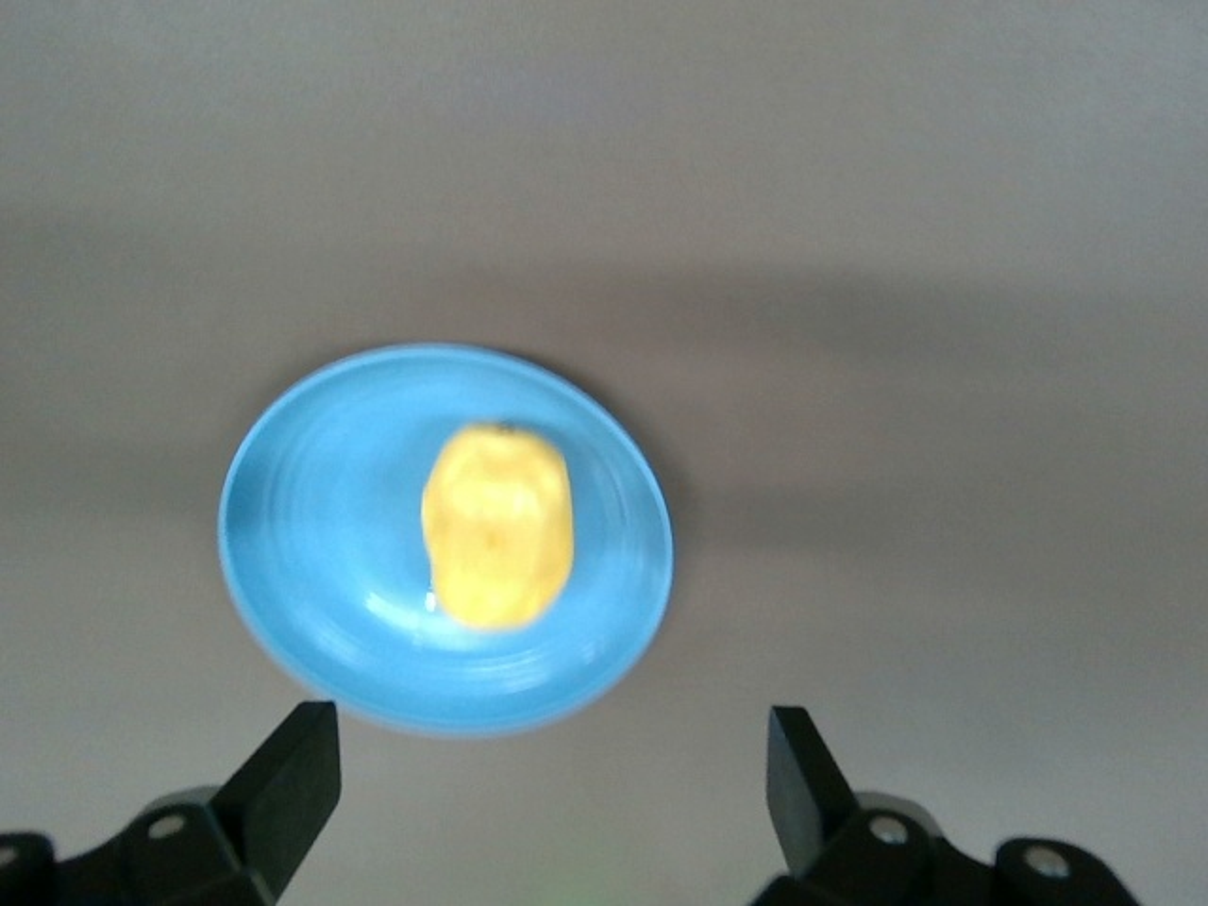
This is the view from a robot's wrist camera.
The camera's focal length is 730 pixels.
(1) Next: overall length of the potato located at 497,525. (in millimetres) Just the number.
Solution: 85
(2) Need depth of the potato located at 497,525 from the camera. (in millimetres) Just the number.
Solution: 284
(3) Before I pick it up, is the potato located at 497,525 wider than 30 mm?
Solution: Yes.
